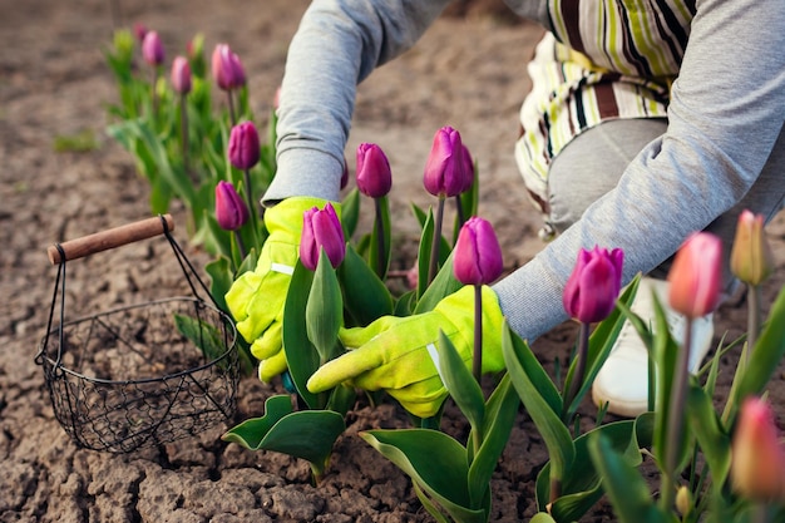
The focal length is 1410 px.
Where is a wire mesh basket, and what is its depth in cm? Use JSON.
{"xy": [138, 358], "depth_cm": 166.5}
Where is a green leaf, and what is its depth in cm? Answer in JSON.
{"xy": [539, 403], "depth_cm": 114.8}
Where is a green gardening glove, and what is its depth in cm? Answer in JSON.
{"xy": [410, 356], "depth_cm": 125.1}
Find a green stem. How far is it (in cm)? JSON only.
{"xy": [675, 420], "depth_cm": 105.2}
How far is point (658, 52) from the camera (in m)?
1.49
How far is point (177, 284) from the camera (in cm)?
187.4
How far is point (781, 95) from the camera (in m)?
1.28
